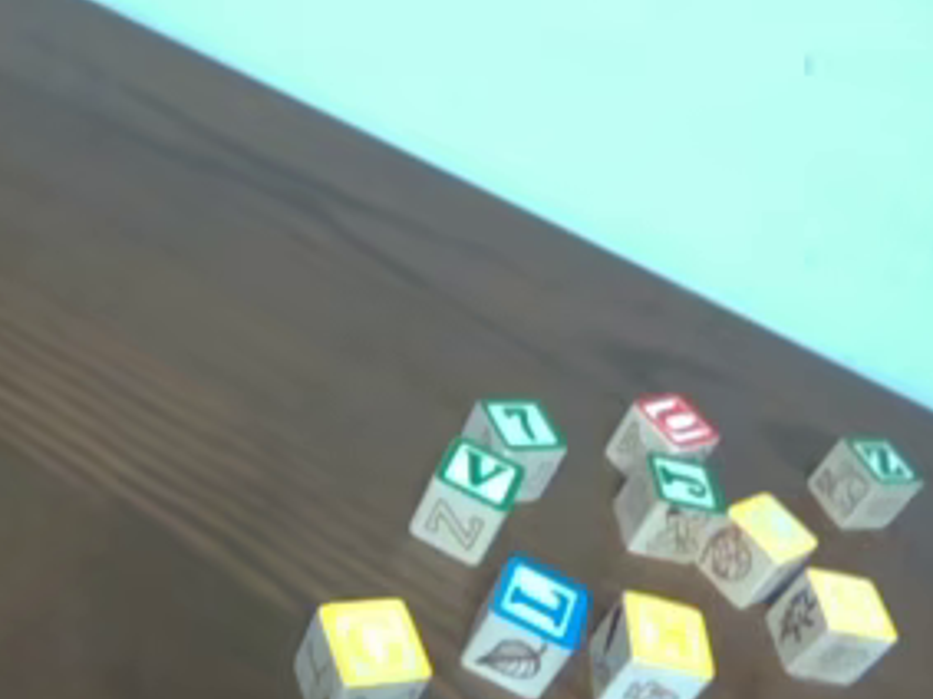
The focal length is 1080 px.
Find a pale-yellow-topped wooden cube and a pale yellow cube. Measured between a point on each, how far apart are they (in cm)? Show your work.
Pale-yellow-topped wooden cube: pixel (759, 545), depth ≈ 41.5 cm
Pale yellow cube: pixel (832, 624), depth ≈ 39.3 cm
Offset across the image ≈ 3.3 cm
Depth offset = 41.5 − 39.3 = 2.2 cm
Distance = √(offset across the image² + depth offset²) = √(3.3² + 2.2²) = 4.0 cm
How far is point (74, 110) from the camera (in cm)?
56.8
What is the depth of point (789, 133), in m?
0.55
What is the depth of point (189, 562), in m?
0.37
